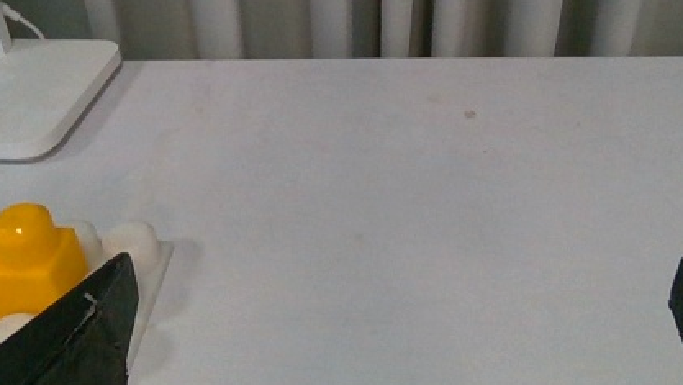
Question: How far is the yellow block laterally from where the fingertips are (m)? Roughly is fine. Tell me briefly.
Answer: About 0.14 metres to the left, I think.

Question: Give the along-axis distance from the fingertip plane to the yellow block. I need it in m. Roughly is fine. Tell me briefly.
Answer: 0.12 metres or so.

